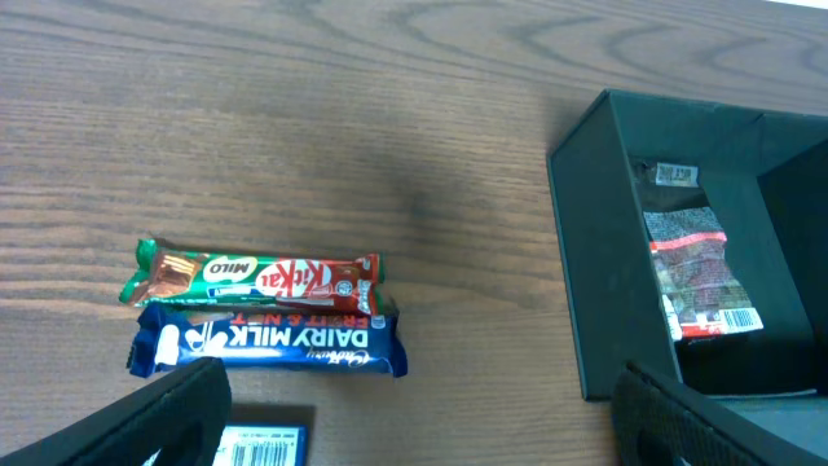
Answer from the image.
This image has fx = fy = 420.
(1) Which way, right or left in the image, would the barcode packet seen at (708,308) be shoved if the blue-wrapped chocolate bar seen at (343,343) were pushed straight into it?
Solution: Right
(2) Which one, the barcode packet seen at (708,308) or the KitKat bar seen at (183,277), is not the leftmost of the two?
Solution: The barcode packet
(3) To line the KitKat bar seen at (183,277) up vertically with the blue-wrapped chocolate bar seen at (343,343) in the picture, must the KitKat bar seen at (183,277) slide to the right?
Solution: Yes
